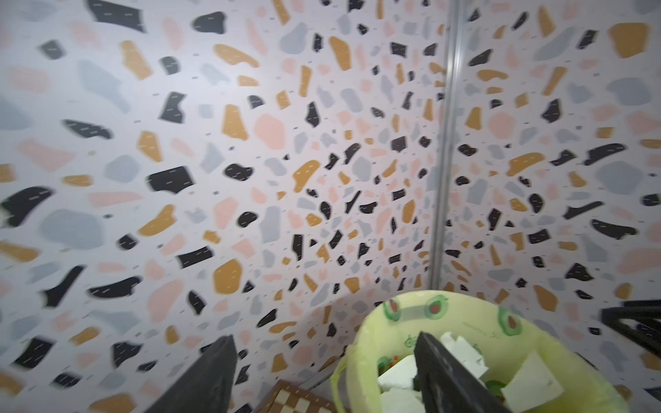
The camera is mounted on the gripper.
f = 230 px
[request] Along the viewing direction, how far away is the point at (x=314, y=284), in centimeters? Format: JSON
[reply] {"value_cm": 55.4}
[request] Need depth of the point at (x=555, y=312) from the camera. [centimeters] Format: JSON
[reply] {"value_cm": 54.1}
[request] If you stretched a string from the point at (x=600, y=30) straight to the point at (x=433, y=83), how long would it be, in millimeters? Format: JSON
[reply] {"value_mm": 294}
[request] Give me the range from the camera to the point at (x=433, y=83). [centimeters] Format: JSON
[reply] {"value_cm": 63.2}
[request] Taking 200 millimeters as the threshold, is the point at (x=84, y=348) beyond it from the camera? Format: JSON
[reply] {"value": true}
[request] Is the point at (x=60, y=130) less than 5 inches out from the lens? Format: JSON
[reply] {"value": false}
